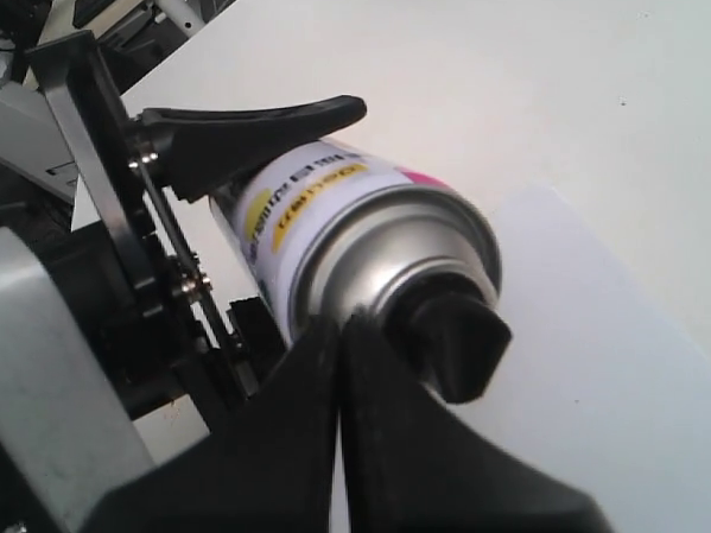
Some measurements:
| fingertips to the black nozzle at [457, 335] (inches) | 1.0 |
